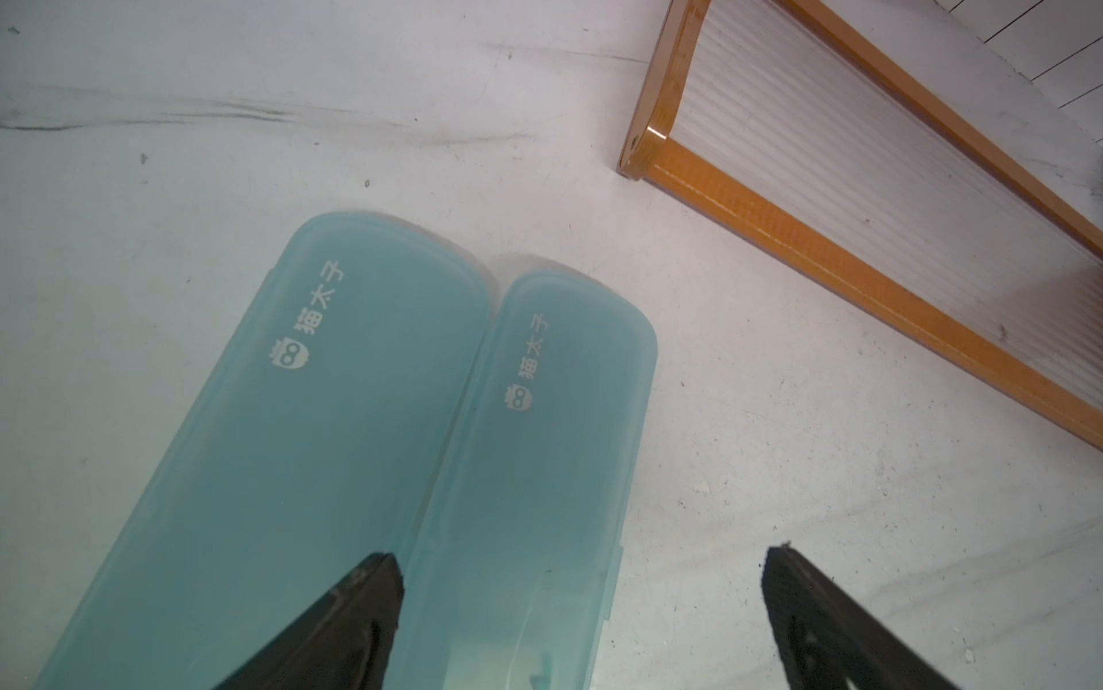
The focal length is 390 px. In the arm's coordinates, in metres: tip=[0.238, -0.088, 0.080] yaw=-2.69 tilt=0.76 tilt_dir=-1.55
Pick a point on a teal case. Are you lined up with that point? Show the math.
Teal case: at (327, 461)
Going straight down, the gripper lands at: (518, 523)
Error right in the picture ≈ -0.062 m
Error up in the picture ≈ 0.023 m
Picture right, in the arm's axes = (cos(yaw), sin(yaw)) = (cos(-2.69), sin(-2.69)) = (-0.900, -0.436)
Picture up, in the arm's axes = (-sin(yaw), cos(yaw)) = (0.436, -0.900)
Move = error right * picture right + error up * picture up = -0.062 * (-0.900, -0.436) + 0.023 * (0.436, -0.900) = (0.066, 0.006) m
Target = tip + move = (0.238, -0.088) + (0.066, 0.006) = (0.304, -0.082) m
Length of the move = sqrt(0.066^2 + 0.006^2) = 0.066 m
Lined up (within 0.02 m)? 0.066 >= 0.02, so no
